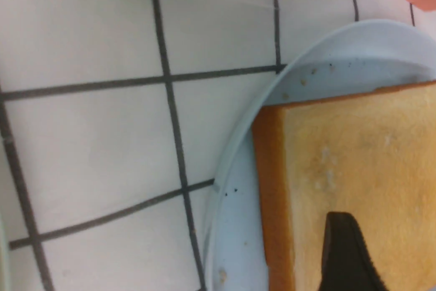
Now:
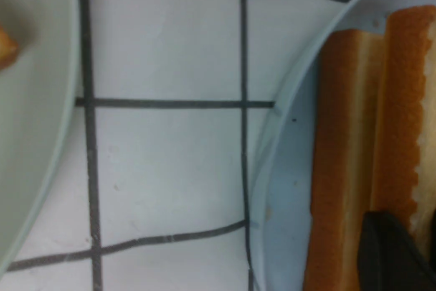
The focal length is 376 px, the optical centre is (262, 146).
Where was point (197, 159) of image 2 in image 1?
[148, 241]
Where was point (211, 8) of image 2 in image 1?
[137, 106]
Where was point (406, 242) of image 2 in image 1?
on the gripper
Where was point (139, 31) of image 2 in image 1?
[72, 148]
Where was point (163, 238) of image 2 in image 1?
out of view
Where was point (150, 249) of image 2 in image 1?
out of view
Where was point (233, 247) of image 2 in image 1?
out of view
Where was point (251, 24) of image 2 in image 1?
[179, 108]
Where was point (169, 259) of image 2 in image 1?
out of view
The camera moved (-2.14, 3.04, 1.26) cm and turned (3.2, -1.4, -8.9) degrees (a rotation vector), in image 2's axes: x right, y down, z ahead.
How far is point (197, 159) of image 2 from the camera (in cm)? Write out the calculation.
Same point in image 1: (148, 241)
Lens distortion: small
Corrected for the turn = (148, 241) rotated by (-3.2, 1.4, 8.9) degrees = (141, 244)
Disparity in y = 244 - 159 = 85 px
Pixels from centre = 244 - 146 = 98 px
Depth = (focal length * move down - pixels from centre * move ahead) / disparity = (376 * 3.04 - 98 * 1.26) / 85 = (1143.04 - 123.48) / 85 = 1019.56 / 85 = 12.0 cm
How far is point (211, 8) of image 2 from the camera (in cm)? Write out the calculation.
Same point in image 1: (137, 106)
Lens distortion: small
Corrected for the turn = (137, 106) rotated by (-3.2, 1.4, 8.9) degrees = (154, 109)
Disparity in y = 109 - 8 = 101 px
Pixels from centre = 109 - 146 = -37 px
Depth = (focal length * move down - pixels from centre * move ahead) / disparity = (376 * 3.04 - (-37) * 1.26) / 101 = (1143.04 - (-46.62)) / 101 = 1189.66 / 101 = 11.8 cm
